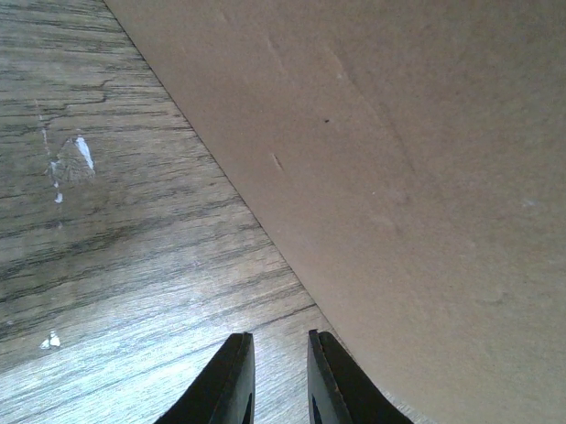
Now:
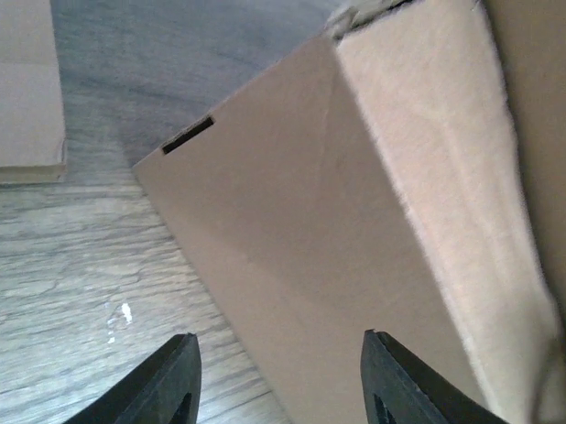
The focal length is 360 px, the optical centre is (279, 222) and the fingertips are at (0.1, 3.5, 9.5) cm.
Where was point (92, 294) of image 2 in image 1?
[12, 109]
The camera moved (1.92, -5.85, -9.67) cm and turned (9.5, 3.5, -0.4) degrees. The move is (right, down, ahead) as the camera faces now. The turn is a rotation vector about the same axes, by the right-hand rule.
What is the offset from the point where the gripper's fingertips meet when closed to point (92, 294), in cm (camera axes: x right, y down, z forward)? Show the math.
Same point in image 1: (12, 109)
Lens distortion: small
With the camera's turn undone = (12, 109) rotated by (-9.5, -3.5, 0.4) degrees = (-12, 166)
Disparity in y = 166 − 294 = -128 px
Pixels from centre = 166 − 222 = -56 px
Depth = (focal length × move down − pixels from centre × move ahead) ÷ disparity = (360 × (-5.85) − (-56) × (-9.67)) ÷ (-128) = (-2106 − 541.52) ÷ (-128) = -2647.52 ÷ (-128) = 20.7 cm
Right of the camera ≈ -10.9 cm
Down from the camera ≈ 4.2 cm
Offset = (right, down, depth) − fingertips = (-10.9, 4.2, 20.7) − (0.1, 3.5, 9.5) = (-11.0, 0.7, 11.2) cm
Would closing now pinch that exact spot? no
